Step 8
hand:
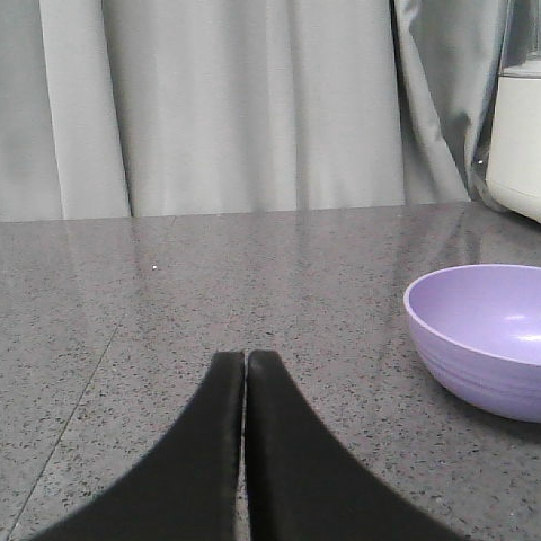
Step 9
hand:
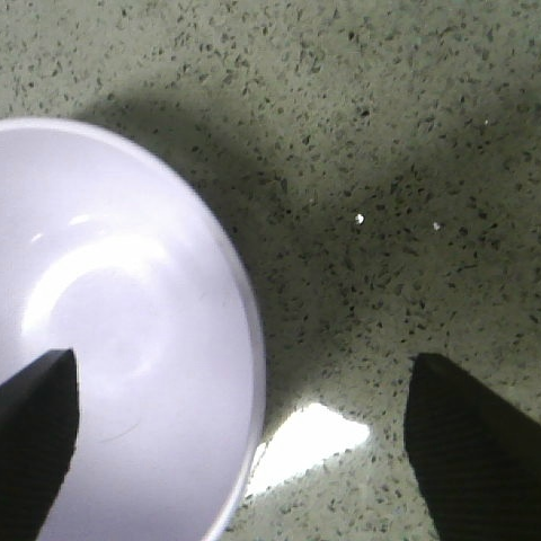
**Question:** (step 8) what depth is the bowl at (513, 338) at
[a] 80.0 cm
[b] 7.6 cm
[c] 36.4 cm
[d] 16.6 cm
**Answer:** [c]

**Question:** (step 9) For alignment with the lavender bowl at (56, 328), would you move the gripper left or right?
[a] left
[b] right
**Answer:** [a]

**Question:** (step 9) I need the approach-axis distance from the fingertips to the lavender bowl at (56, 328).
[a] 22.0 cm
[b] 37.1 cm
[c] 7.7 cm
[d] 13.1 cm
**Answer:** [c]

